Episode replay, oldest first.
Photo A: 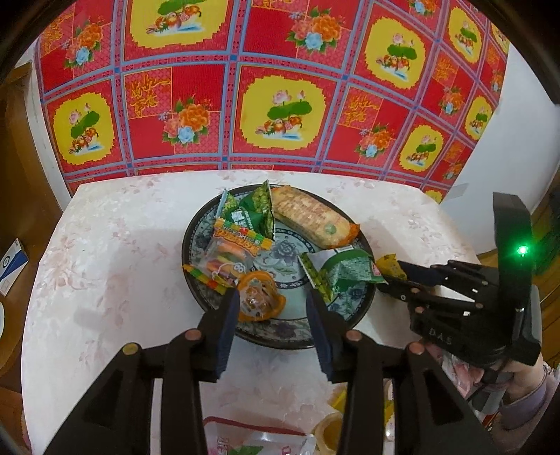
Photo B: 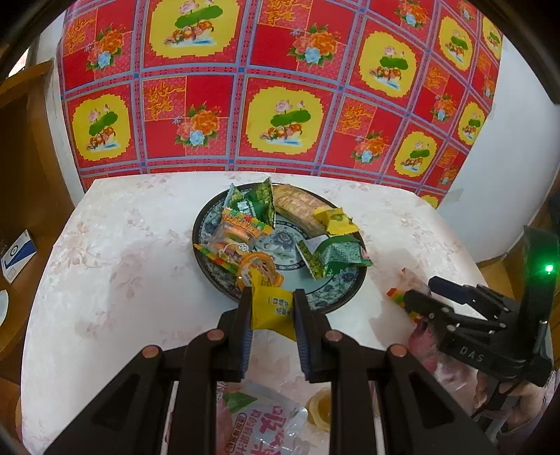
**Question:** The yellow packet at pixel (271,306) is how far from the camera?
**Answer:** approx. 11.0 centimetres

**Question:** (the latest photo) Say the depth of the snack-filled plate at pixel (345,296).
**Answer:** approx. 17.2 centimetres

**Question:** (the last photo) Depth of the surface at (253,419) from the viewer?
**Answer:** approx. 8.6 centimetres

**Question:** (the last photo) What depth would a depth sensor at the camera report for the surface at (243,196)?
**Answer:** approx. 21.8 centimetres

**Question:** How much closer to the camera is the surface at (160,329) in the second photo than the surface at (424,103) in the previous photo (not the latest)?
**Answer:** 10.0 centimetres

